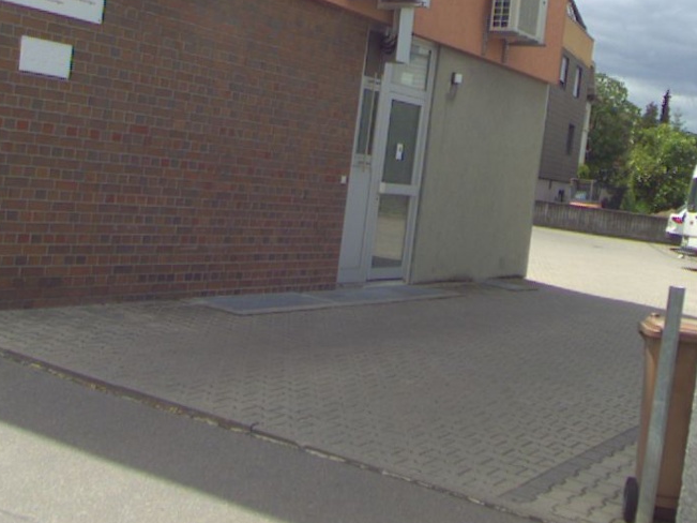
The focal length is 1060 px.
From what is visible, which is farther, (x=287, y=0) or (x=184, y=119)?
(x=287, y=0)

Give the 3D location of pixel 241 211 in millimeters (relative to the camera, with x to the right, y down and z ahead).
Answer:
(-1045, -477, 10347)

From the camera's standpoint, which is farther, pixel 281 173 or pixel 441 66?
pixel 441 66

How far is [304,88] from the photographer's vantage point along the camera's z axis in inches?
427

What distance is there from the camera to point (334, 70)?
11.3 m

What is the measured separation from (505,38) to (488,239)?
9.66 feet

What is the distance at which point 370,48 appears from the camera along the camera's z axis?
11915 mm

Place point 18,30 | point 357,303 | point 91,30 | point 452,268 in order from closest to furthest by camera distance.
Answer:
point 18,30
point 91,30
point 357,303
point 452,268

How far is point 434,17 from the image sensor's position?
500 inches

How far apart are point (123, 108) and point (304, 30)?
104 inches

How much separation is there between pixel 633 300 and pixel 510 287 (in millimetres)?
2235

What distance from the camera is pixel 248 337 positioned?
28.1ft

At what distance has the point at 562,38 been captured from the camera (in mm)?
16308

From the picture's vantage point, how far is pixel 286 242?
11.1 m

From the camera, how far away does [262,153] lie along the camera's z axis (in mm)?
10480

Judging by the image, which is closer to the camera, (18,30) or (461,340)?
(18,30)

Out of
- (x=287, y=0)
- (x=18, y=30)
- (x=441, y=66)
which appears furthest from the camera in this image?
(x=441, y=66)

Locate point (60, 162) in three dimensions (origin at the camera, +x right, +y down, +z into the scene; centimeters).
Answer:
(-226, -75, 826)

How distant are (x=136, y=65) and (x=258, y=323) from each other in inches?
92.7

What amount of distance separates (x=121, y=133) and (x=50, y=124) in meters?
0.75

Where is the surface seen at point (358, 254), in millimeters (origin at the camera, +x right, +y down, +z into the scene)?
(117, -84, 12320)

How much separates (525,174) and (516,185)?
1.10 feet

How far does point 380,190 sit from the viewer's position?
12485 mm
